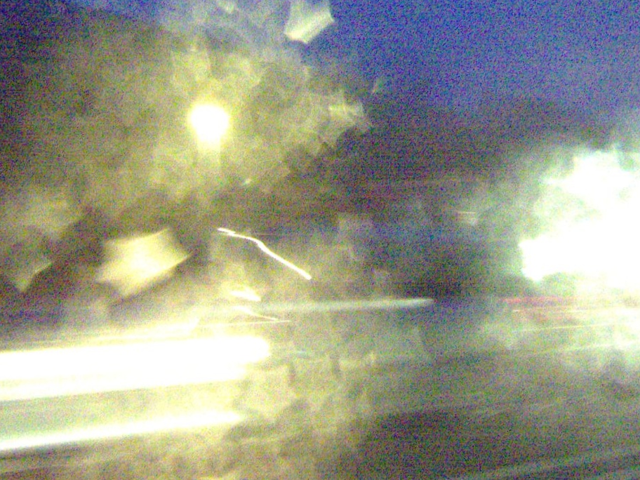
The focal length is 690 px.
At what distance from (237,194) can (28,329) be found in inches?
1657

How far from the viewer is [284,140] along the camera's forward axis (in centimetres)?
4299

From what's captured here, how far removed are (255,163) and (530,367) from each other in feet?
153

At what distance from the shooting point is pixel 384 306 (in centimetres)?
472

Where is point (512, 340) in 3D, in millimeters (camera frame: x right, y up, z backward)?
(1442, -716, -5131)

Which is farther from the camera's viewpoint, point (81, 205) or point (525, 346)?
point (81, 205)

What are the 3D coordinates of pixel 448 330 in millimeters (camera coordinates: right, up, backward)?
(907, -615, -4841)

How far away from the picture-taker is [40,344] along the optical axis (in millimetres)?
7964

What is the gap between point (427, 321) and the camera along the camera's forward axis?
4.81 metres

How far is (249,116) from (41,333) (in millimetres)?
35311

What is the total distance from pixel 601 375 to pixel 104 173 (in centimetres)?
3456

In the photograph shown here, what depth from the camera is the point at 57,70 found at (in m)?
35.7

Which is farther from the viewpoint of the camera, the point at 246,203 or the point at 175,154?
the point at 246,203

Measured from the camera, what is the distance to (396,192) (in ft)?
149

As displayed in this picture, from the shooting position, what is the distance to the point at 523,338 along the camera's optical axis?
5.16m

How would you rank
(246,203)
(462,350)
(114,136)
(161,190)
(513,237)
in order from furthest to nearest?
1. (246,203)
2. (161,190)
3. (114,136)
4. (513,237)
5. (462,350)

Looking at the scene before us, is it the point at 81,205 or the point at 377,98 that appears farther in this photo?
the point at 377,98

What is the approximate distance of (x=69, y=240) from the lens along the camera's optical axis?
1485 inches

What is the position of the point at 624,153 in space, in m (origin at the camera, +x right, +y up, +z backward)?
(16.09, 4.40, -36.03)

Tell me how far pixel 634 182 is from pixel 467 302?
35293 millimetres

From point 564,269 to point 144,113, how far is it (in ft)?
114

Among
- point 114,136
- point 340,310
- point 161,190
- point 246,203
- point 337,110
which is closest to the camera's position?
point 340,310

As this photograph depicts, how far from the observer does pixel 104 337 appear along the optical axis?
837 centimetres
